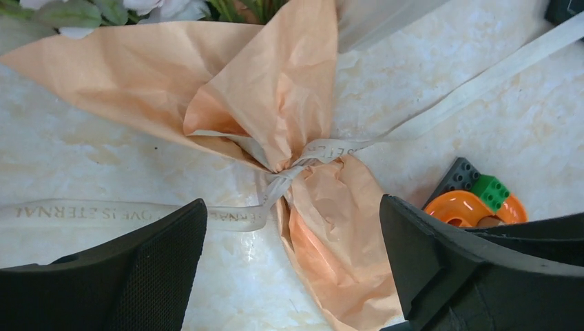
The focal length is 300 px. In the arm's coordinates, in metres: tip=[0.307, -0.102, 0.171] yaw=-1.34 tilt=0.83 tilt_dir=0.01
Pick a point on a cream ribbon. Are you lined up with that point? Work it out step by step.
Cream ribbon: at (234, 218)
Spot straight below the gripper: (269, 181)
Error right in the picture ≈ -0.028 m
Error up in the picture ≈ -0.044 m
Picture right, in the arm's axes = (cos(yaw), sin(yaw)) = (cos(-1.34), sin(-1.34)) = (0.229, -0.973)
Picture up, in the arm's axes = (-sin(yaw), cos(yaw)) = (0.973, 0.229)
Move = error right × picture right + error up × picture up = -0.028 × (0.229, -0.973) + (-0.044) × (0.973, 0.229) = (-0.049, 0.017) m
Goal = tip + move = (0.307, -0.102) + (-0.049, 0.017) = (0.258, -0.085) m
Distance to move = √((-0.049)² + 0.017²) = 0.052 m
Lined up (within 0.02 m)? 0.052 ≥ 0.02, so no
